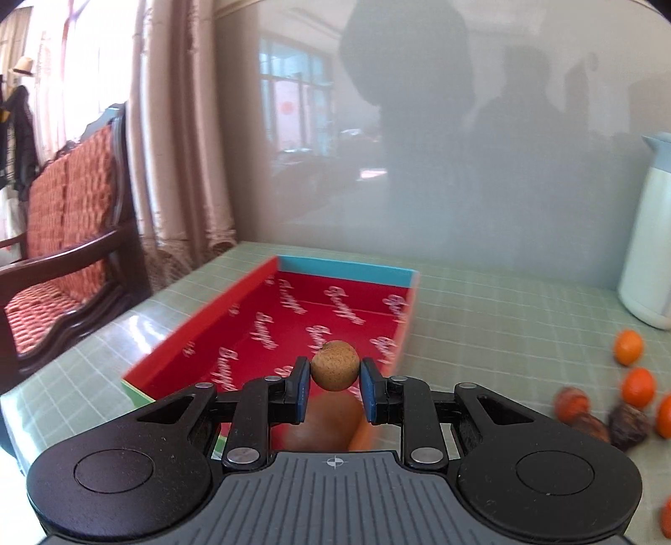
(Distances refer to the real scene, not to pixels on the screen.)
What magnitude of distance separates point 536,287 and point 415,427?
1.372 feet

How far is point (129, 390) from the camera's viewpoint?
6.81 inches

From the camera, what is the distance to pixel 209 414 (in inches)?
3.29

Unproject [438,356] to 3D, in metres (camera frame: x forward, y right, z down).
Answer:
(0.284, 0.099, 0.065)

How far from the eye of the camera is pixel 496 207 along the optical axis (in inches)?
17.03

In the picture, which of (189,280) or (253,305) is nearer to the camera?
(253,305)

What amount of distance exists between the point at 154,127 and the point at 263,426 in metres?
0.617

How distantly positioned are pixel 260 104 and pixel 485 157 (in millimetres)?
426

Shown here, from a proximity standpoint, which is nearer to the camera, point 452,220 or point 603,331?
point 603,331

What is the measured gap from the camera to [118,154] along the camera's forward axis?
0.571 m

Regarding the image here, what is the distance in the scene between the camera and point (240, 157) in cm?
59.7

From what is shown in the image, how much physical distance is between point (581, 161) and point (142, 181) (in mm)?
786

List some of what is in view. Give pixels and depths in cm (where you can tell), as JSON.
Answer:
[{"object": "small round tan fruit", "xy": [334, 366], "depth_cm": 12.3}, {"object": "open red box", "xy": [319, 319], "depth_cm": 34.9}, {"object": "loose tangerines", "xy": [628, 347]}, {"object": "blurred brown fruit", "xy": [325, 426], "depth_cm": 16.6}]

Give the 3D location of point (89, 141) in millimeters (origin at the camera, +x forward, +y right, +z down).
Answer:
(635, -727, -437)

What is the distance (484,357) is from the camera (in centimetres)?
27.7

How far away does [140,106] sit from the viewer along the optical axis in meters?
0.454

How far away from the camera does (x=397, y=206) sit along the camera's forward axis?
507 millimetres

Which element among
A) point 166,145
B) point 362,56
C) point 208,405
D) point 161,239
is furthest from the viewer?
point 161,239
